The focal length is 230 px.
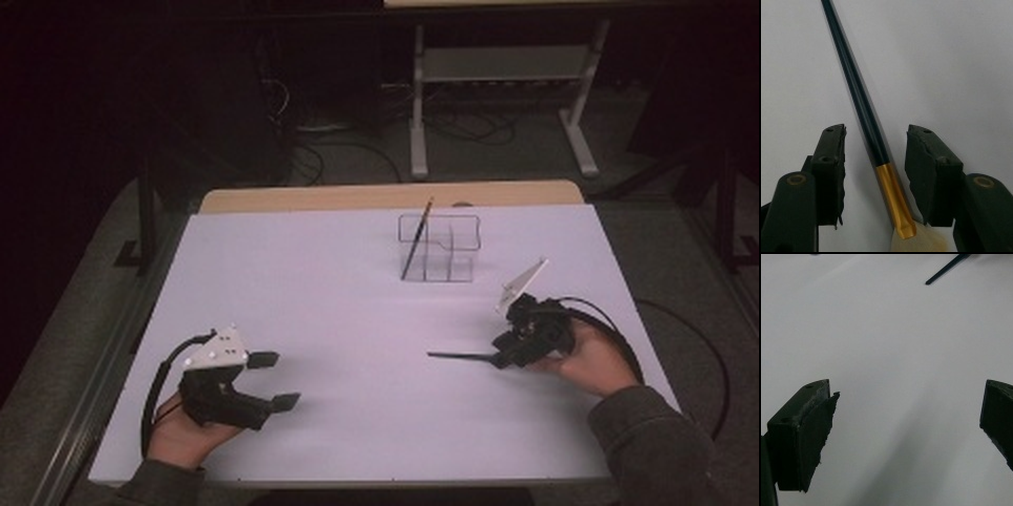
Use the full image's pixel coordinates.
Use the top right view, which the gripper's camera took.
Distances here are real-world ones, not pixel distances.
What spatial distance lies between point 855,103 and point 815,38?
0.05m

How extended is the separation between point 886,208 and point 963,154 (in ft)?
0.15

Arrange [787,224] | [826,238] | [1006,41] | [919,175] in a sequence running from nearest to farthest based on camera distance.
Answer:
[787,224] < [919,175] < [826,238] < [1006,41]

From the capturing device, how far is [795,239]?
46mm

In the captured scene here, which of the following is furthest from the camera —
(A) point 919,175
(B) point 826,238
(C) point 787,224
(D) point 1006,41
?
(D) point 1006,41

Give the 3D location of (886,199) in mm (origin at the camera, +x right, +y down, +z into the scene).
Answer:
(-1, 37, 116)

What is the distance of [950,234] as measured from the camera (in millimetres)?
99

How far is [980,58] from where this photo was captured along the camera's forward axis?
5.14 inches

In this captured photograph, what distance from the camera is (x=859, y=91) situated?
12.5 centimetres

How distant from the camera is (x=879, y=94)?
12.6 cm

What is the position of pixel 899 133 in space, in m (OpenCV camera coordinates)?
(0.006, 0.004, 0.122)

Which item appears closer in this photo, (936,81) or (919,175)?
(919,175)

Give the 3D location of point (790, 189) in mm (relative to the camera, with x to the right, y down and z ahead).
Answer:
(-26, 17, 59)

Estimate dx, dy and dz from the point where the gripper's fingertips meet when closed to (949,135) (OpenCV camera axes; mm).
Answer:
(39, -2, 10)

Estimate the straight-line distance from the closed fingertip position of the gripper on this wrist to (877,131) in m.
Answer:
0.009

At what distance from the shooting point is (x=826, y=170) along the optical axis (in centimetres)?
6.8

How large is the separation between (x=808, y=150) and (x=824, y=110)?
0.02 m

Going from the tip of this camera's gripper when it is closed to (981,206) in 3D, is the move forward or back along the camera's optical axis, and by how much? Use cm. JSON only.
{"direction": "back", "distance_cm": 5.1}

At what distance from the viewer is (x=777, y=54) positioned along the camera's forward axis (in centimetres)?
13.1

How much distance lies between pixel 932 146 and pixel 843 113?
6.0 cm

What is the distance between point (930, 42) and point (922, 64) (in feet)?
0.05

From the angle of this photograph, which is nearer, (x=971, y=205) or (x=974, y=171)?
(x=971, y=205)

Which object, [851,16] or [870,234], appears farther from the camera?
[851,16]

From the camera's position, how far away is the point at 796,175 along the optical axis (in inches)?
2.55

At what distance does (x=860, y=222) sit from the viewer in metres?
0.11

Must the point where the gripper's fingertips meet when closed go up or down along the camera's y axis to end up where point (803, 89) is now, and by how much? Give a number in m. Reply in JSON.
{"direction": "up", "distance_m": 0.028}

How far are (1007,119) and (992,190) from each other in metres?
0.07
